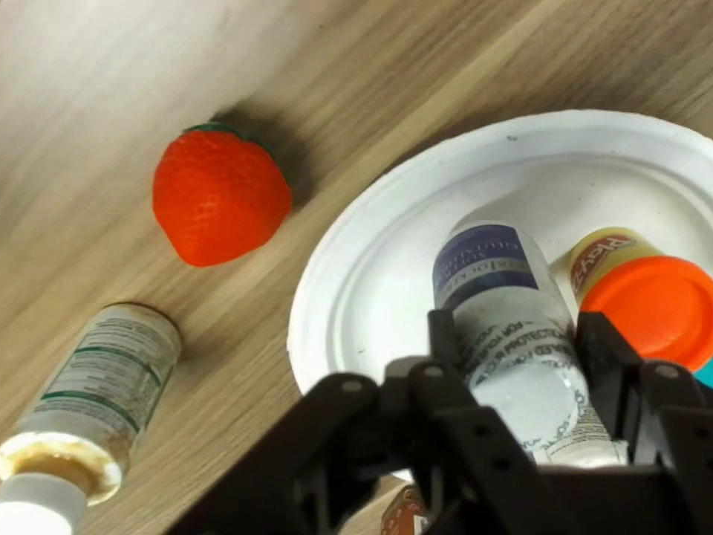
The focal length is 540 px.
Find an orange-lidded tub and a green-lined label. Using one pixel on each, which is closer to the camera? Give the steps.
Orange-lidded tub: pixel (653, 308), depth ~ 18.6 cm
Green-lined label: pixel (100, 378), depth ~ 20.6 cm
Compare the depths: 18.6 < 20.6
Closer: orange-lidded tub
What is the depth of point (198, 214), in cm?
17.6
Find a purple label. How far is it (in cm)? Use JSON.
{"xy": [486, 259], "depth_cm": 18.7}
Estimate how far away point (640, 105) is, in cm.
20.8
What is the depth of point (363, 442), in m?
0.114
